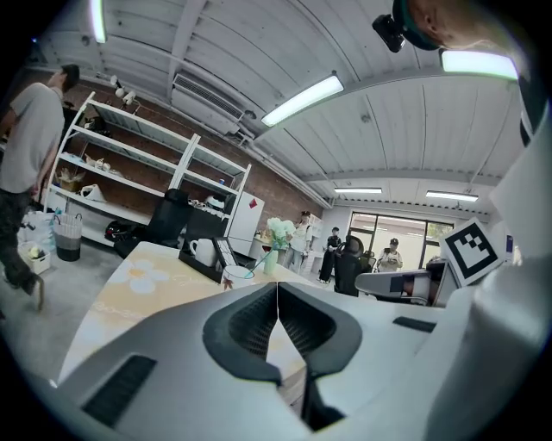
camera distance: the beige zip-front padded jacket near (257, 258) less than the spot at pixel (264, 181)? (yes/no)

beige zip-front padded jacket not found

